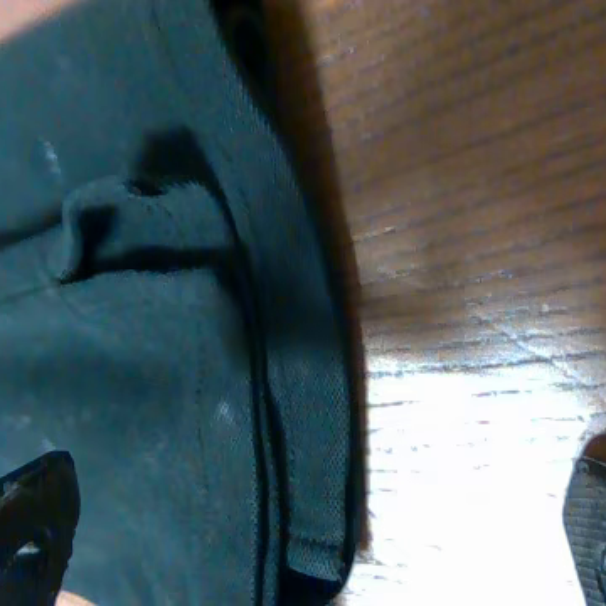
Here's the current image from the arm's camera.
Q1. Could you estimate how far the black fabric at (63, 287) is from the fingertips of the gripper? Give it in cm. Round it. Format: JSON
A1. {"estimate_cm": 10}

